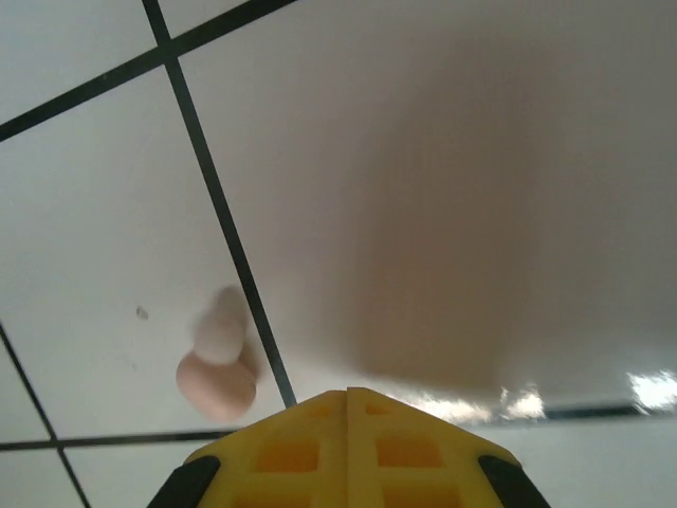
**Would the egg seen at (222, 391) go between two walls 1.6 inches apart? (yes/no)**
Yes

**Quick one: depth of the egg seen at (222, 391), in inches? Tell me briefly.**
The egg seen at (222, 391) appears at a camera distance of 4 inches.

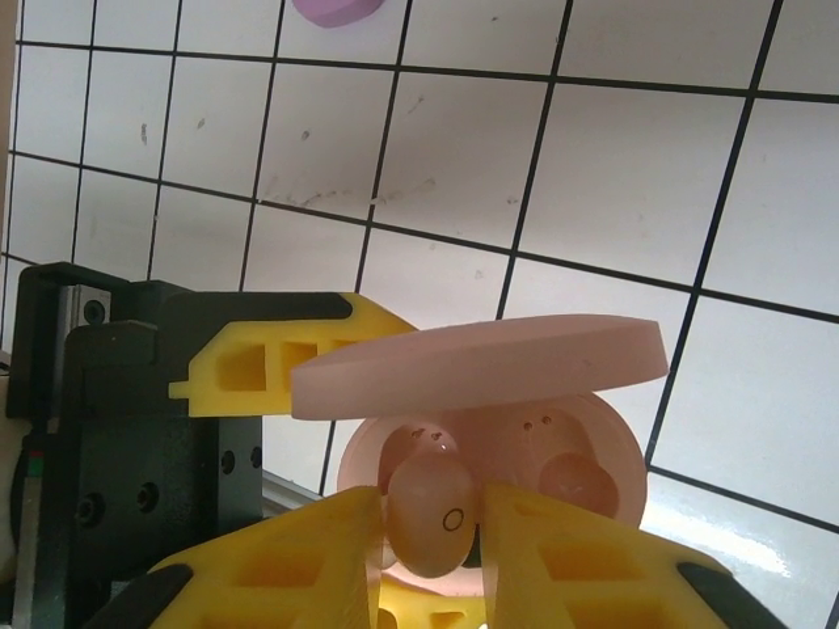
**Would the white tile seen at (633, 160) go between two walls 5 inches apart? (yes/no)**
Yes

**Quick one: depth of the white tile seen at (633, 160), in inches? Tell me briefly.**
The white tile seen at (633, 160) appears at a camera distance of 11 inches.

